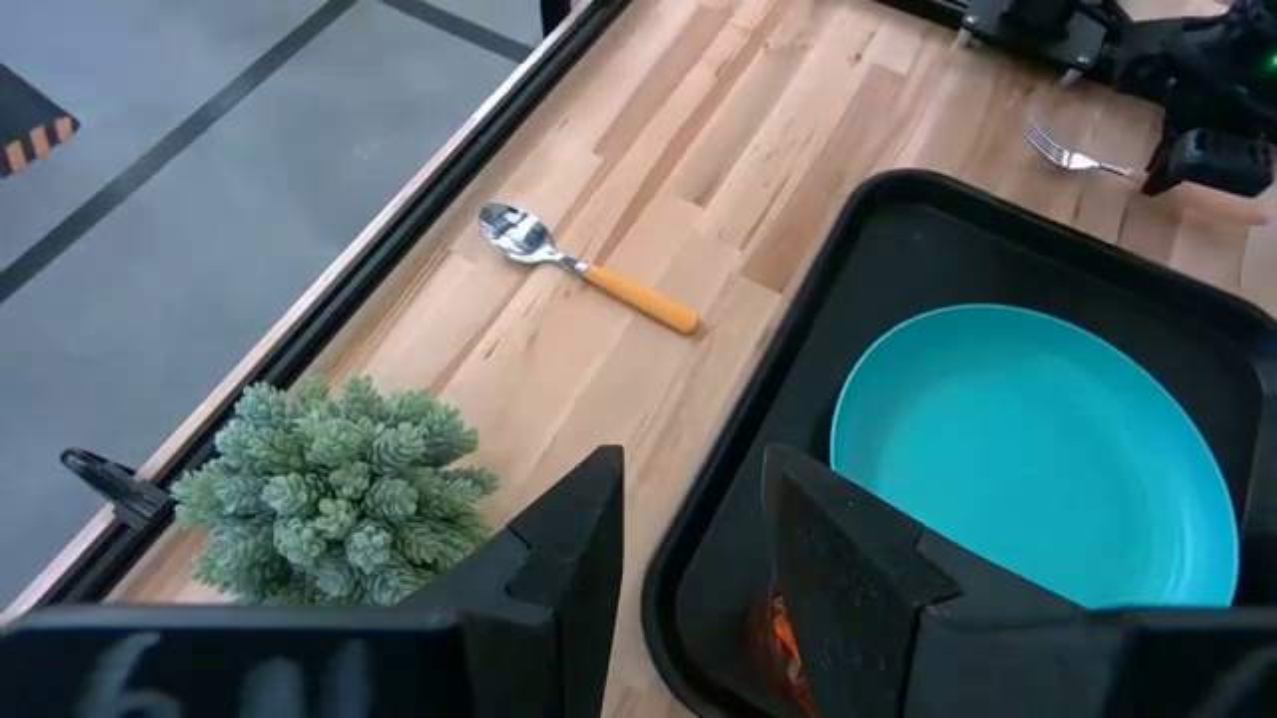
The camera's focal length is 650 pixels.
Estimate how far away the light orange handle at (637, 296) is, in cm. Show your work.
Actual size ≈ 10.0 cm
Endpoints: (585, 270), (699, 327)
Apparent size = √((699 - 585)² + (327 - 270)²) = 127 px
Depth = focal length × actual size / apparent size = 650 × 10.0 / 127 = 51.2 cm
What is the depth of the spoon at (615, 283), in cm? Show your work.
Actual size ≈ 19.5 cm
Endpoints: (479, 215), (698, 325)
Apparent size = √((698 - 479)² + (325 - 215)²) = 245 px
Depth = focal length × actual size / apparent size = 650 × 19.5 / 245 = 51.7 cm
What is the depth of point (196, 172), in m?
1.66
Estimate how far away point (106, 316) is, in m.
1.47
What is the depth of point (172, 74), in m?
1.81
